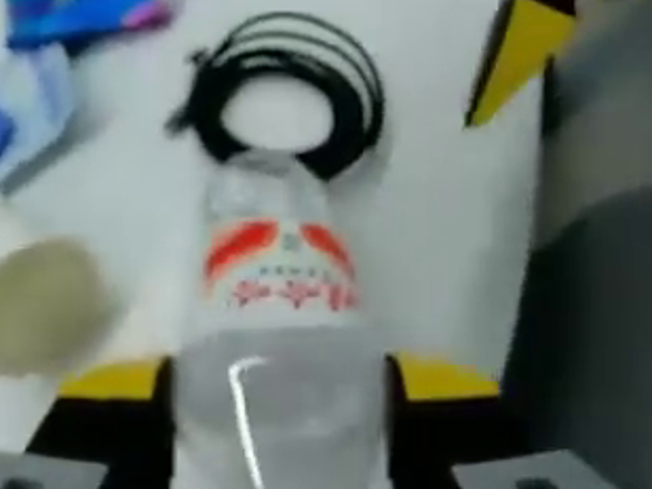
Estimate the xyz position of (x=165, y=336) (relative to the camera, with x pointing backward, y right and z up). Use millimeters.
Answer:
(-196, -73, -44)

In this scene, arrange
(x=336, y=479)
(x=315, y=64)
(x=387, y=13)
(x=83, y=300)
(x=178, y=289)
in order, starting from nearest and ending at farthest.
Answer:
(x=336, y=479) < (x=83, y=300) < (x=178, y=289) < (x=315, y=64) < (x=387, y=13)

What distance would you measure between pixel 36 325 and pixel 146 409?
0.113m

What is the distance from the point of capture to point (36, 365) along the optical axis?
17.0 centimetres

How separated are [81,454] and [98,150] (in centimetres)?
21.5

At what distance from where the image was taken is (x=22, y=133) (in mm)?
229

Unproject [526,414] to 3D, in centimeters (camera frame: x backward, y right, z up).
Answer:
(-19.5, 9.9, -8.6)

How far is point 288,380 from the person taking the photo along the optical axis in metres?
0.098

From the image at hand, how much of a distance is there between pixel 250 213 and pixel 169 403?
0.229 ft

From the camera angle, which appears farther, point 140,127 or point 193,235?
point 140,127

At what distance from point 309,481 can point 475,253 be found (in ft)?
0.556

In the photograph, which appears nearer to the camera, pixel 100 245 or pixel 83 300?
pixel 83 300

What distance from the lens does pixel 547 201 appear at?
0.829 ft

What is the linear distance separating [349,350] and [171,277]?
0.422 feet

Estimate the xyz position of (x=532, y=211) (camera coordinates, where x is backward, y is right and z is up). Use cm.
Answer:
(-24.0, 12.0, 1.5)

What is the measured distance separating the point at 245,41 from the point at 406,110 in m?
0.110

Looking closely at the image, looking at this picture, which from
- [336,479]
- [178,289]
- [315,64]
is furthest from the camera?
[315,64]

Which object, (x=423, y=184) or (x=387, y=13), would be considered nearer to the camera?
(x=423, y=184)

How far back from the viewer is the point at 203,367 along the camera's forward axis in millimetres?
102

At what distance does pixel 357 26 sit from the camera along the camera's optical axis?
0.300 metres

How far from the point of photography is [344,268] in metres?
0.139

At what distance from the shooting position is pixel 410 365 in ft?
0.350

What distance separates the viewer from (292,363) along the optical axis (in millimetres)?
101
